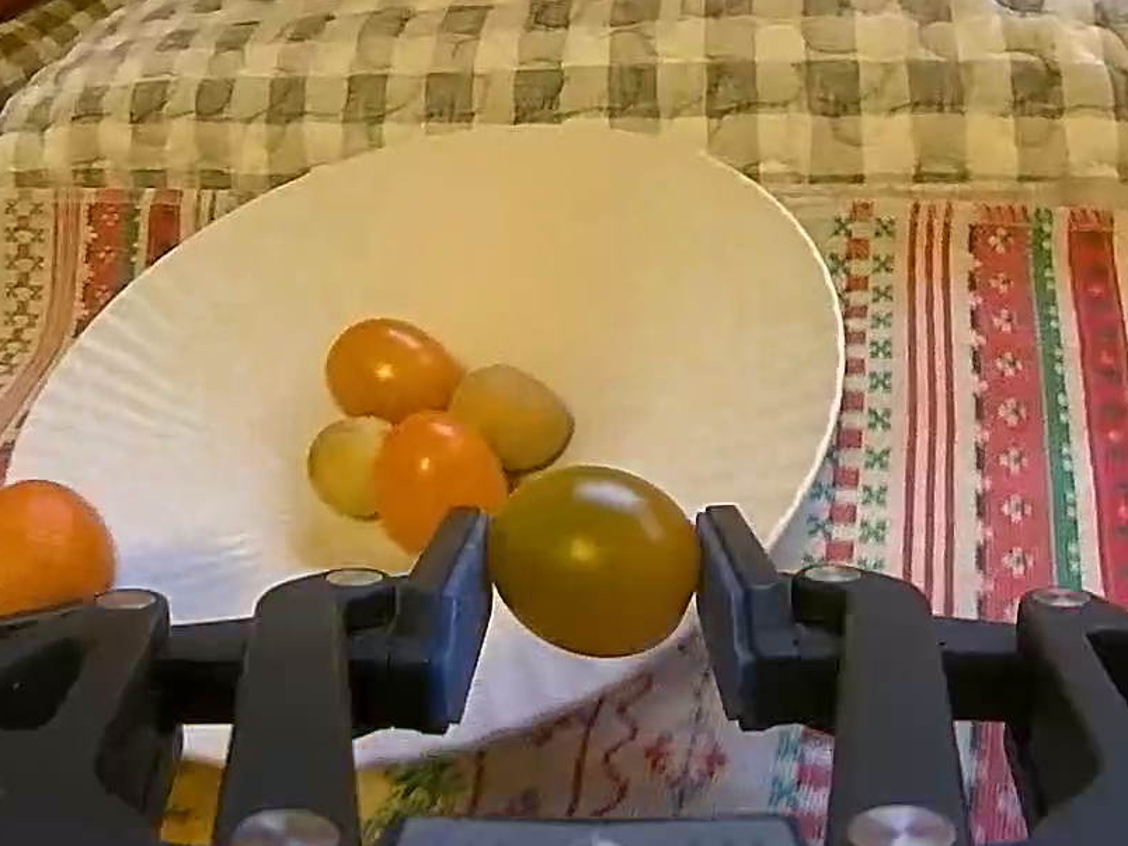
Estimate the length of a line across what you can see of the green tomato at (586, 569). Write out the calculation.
Real size ~ 2.4 cm
Edge pixels: (551, 641), (634, 475)
Size in the image = sqrt((634 - 551)**2 + (641 - 475)**2) = 186 px
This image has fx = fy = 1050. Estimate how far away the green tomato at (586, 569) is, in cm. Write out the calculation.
Distance from the camera = focal length * real size / size in the image = 1050 * 2.4 / 186 = 13.5 cm
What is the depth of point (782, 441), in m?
0.21
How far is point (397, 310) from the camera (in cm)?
30.0
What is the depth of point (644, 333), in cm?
26.5
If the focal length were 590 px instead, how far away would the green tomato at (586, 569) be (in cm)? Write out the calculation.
Distance from the camera = focal length * real size / size in the image = 590 * 2.4 / 186 = 7.6 cm
